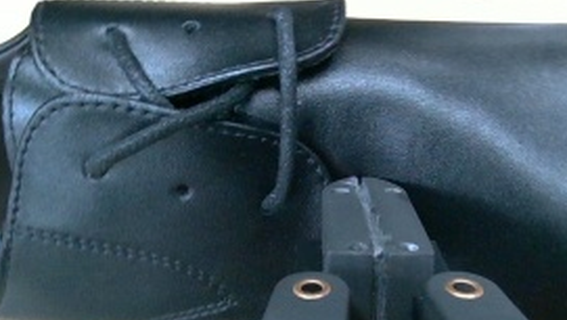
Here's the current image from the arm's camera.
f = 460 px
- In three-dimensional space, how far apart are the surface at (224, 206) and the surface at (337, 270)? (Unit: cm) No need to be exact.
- approximately 4 cm
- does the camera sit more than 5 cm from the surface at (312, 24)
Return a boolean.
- true
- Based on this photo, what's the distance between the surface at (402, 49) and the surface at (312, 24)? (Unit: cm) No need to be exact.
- approximately 2 cm
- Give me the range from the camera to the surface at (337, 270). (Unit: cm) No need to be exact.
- approximately 8 cm
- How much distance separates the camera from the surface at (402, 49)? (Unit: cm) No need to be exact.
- approximately 11 cm
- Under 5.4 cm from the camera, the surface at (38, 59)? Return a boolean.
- false
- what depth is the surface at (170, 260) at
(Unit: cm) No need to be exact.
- approximately 11 cm
